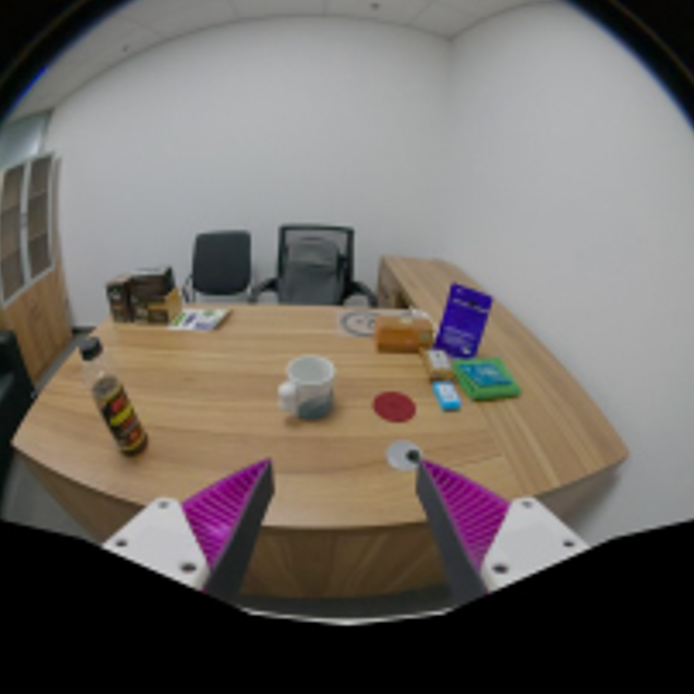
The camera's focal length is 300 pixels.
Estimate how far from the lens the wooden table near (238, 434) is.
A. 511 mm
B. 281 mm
A
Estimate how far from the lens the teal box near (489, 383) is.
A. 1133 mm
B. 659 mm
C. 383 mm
B
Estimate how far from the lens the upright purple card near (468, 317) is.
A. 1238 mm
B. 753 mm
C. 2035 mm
B
